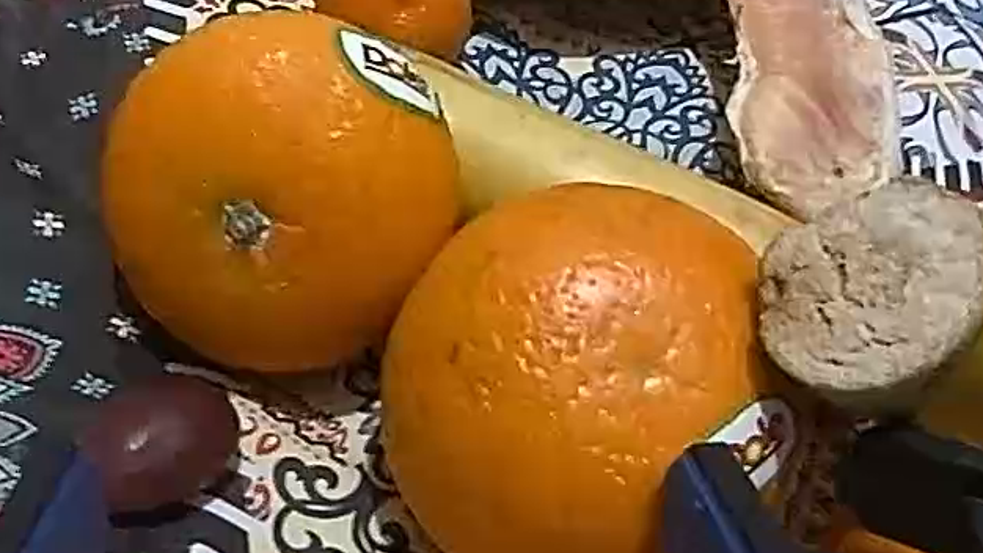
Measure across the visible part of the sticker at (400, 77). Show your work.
Physical span ≈ 2.0 cm
Edge pixels: (338, 36), (437, 102)
Span in the image = √((437 − 338)² + (102 − 36)²) = 119 px
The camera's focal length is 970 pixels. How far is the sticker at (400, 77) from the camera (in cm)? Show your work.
Distance from the camera = focal length × physical span ÷ span in the image = 970 × 2.0 ÷ 119 = 16.3 cm
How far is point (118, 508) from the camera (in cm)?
14.1
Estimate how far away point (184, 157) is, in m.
0.150
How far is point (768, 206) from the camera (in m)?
0.187
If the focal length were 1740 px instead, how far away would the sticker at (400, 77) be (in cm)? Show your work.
Distance from the camera = focal length × physical span ÷ span in the image = 1740 × 2.0 ÷ 119 = 29.2 cm
